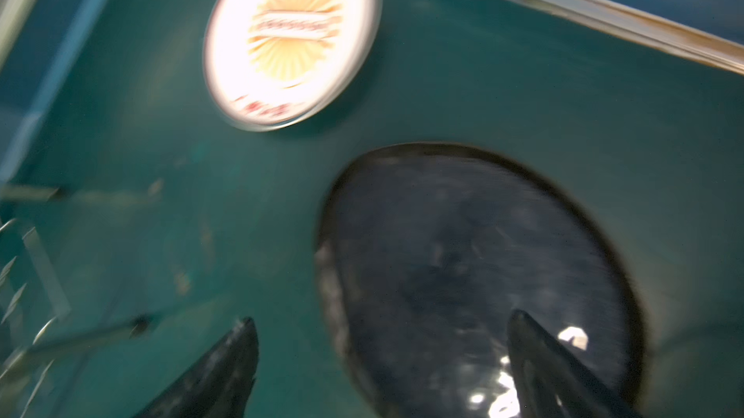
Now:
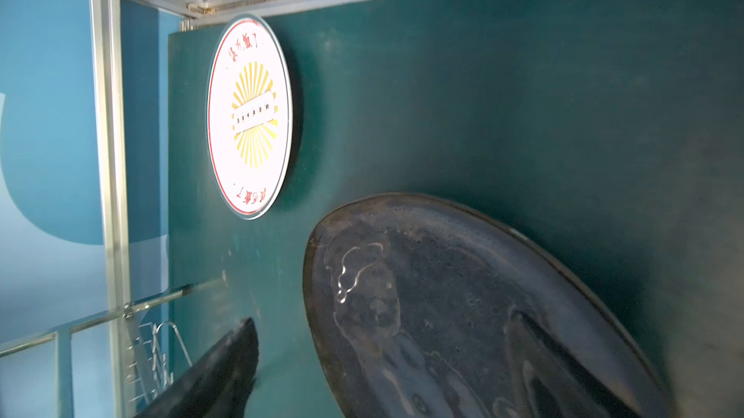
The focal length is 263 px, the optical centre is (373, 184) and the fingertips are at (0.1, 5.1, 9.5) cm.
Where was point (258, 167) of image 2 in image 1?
[280, 80]
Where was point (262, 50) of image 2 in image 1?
out of view
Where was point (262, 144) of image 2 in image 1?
[294, 60]
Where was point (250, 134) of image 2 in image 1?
[279, 43]
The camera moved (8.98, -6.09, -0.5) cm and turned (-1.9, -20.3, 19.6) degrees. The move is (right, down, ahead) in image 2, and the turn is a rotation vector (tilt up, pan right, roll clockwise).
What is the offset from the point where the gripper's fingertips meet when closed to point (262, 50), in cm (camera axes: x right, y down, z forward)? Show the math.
Same point in image 1: out of view, so can't triangulate
Depth by eye ≈ 23.1 cm
Right of the camera ≈ -9.8 cm
Down from the camera ≈ -10.9 cm
From the fingertips = (right, down, depth) − fingertips = (-9.8, -10.9, 23.1) − (0.1, 5.1, 9.5) = (-9.9, -16.0, 13.6) cm
If I closed now, would that point be between the fingertips? no
